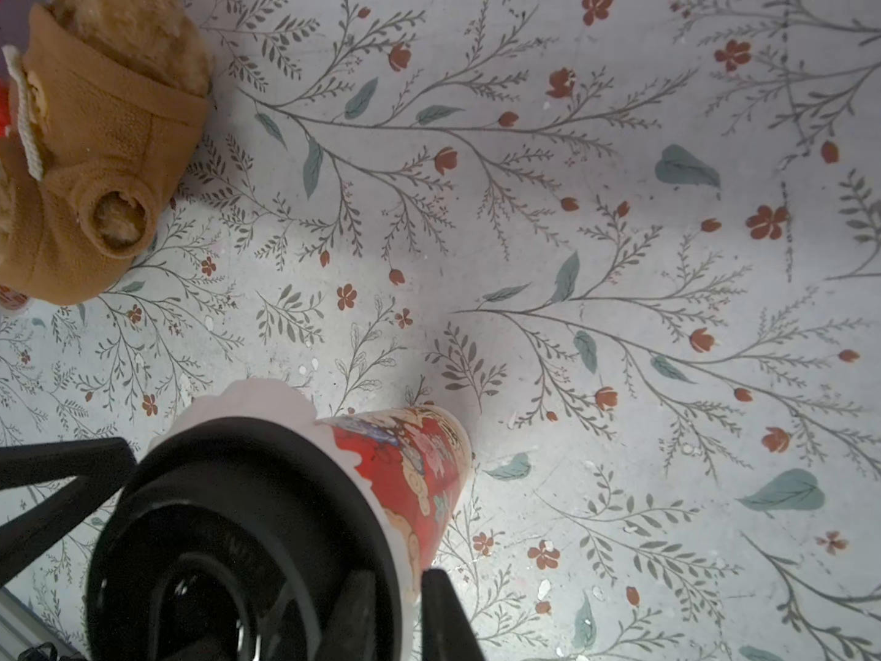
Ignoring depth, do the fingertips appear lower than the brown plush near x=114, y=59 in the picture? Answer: yes
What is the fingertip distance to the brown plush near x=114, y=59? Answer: 33.4 centimeters
